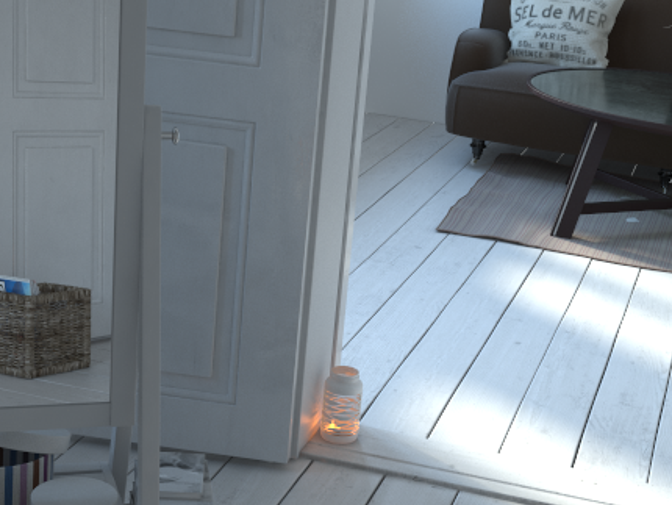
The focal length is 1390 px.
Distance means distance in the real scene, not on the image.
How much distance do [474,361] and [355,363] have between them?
35 centimetres

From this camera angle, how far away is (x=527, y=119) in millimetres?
5812

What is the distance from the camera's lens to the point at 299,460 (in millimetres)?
3120

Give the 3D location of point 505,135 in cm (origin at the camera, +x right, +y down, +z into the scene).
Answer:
(72, -50, 587)

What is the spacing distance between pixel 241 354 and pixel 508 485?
66 centimetres

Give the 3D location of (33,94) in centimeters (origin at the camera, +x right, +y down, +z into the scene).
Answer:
(-48, -25, 221)

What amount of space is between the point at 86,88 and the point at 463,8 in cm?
474

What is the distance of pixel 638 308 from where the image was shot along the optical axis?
4.37m

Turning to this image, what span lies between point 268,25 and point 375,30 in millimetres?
4215

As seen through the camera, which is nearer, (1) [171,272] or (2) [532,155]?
(1) [171,272]

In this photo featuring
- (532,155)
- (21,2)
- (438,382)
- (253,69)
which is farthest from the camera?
(532,155)

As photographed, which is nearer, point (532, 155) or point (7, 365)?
point (7, 365)

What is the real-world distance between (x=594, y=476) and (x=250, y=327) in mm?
864

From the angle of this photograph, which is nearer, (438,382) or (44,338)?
(44,338)

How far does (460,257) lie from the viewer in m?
4.75

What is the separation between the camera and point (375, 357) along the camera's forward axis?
3.77m

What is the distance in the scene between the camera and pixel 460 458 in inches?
124

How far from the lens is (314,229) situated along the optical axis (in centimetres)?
297

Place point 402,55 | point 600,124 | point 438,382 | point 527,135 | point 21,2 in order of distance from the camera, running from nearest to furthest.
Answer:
point 21,2, point 438,382, point 600,124, point 527,135, point 402,55

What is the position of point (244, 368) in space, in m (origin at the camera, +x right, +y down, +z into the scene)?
(-0.20, 0.25, 3.00)

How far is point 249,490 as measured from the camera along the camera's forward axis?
2960mm

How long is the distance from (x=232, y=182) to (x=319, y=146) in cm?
20

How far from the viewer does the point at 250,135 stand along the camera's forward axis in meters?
2.85
